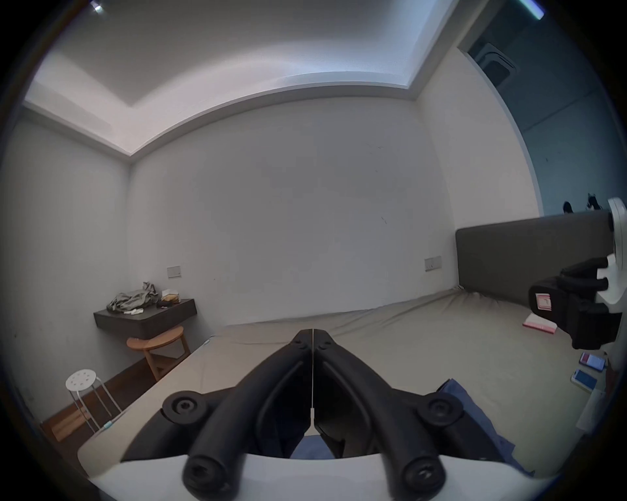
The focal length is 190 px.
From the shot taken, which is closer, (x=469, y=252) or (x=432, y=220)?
(x=469, y=252)

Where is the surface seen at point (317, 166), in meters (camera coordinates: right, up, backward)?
(0.029, 0.644, -1.320)

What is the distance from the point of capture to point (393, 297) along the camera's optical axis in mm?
1322

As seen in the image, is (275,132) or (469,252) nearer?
(469,252)

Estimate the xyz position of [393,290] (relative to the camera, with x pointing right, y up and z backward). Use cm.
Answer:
(61.2, -30.3, -132.1)

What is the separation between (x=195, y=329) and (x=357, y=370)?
1.799 metres

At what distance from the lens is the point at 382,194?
1.314 meters

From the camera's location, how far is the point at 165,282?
135.4 cm

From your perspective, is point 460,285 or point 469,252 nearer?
point 469,252

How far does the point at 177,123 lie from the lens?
3.878ft

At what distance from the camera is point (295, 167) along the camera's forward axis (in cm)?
132.3

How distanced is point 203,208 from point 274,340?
3.834 feet

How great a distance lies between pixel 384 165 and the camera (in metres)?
1.312

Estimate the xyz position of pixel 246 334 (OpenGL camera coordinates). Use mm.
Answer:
(-463, -570, -1138)

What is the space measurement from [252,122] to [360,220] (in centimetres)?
127.3

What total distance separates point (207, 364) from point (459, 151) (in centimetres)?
220.8

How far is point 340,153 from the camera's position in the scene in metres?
1.316

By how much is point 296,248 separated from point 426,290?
3.614 feet

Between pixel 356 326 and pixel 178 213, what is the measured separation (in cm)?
169.3

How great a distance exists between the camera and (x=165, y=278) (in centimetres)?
135.3

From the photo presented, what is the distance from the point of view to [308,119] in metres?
1.317
